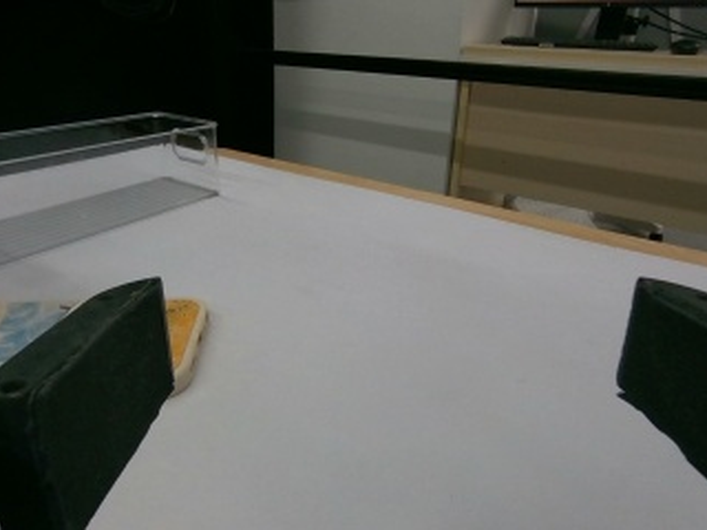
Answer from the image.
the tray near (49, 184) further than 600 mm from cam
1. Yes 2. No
2. No
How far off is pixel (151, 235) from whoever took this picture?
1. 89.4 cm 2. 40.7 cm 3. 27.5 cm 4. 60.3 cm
2. 40.7 cm
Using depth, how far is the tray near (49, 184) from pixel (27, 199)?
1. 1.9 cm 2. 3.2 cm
1. 1.9 cm
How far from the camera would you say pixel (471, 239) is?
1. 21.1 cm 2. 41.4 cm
2. 41.4 cm
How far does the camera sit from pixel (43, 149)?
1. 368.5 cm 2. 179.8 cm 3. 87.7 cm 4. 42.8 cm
4. 42.8 cm
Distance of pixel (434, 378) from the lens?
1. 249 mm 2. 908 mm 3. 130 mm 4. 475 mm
1. 249 mm
